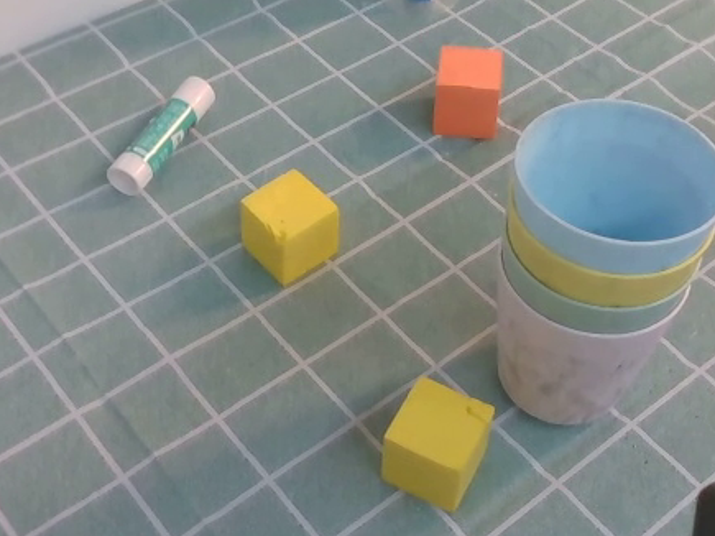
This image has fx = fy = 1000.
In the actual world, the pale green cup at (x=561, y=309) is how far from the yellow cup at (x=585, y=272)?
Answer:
2.8 cm
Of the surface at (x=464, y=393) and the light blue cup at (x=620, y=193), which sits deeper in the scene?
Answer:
The surface at (x=464, y=393)
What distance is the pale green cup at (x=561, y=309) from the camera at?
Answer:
37.2 cm
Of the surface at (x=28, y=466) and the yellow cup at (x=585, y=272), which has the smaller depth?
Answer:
The yellow cup at (x=585, y=272)
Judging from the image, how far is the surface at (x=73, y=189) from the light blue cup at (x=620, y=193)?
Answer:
29.6 cm
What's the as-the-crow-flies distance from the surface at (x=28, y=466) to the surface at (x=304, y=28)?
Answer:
33.0 cm
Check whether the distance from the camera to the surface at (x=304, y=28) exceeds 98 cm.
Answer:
No
